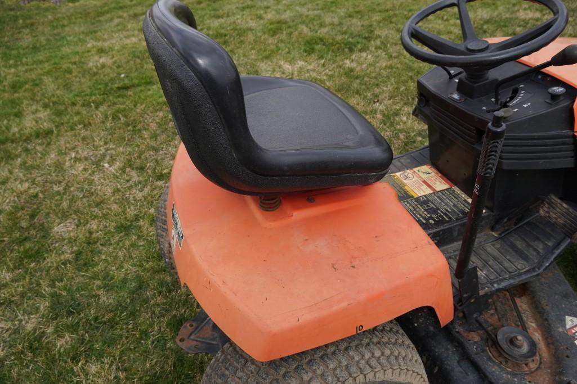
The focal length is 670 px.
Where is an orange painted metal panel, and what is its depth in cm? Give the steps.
Position in the image: (303, 262)
Endpoints: (176, 246), (451, 285)
Size in pixels = √((451 - 176)² + (285 - 246)²) = 278 px
Physical size ≈ 53.7 cm
Distance from the camera = focal length × physical size / size in pixels = 670 × 53.7 / 278 = 129.4 cm
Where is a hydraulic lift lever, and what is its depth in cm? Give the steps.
Position in the image: (479, 204)
Endpoints: (461, 304), (498, 111)
Size in pixels = √((498 - 461)² + (304 - 111)²) = 197 px
Physical size ≈ 35.8 cm
Distance from the camera = focal length × physical size / size in pixels = 670 × 35.8 / 197 = 121.8 cm
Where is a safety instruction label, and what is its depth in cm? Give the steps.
Position in the image: (429, 197)
Endpoints: (389, 175), (466, 216)
Size in pixels = √((466 - 389)² + (216 - 175)²) = 87 px
Physical size ≈ 21.8 cm
Distance from the camera = focal length × physical size / size in pixels = 670 × 21.8 / 87 = 167.9 cm
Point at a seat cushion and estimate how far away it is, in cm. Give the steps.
Position in the image: (311, 123)
Endpoints: (243, 90), (390, 160)
Size in pixels = √((390 - 243)² + (160 - 90)²) = 163 px
Physical size ≈ 36.0 cm
Distance from the camera = focal length × physical size / size in pixels = 670 × 36.0 / 163 = 148.0 cm
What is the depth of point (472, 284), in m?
1.410
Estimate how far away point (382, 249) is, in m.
1.307
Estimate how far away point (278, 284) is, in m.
1.244
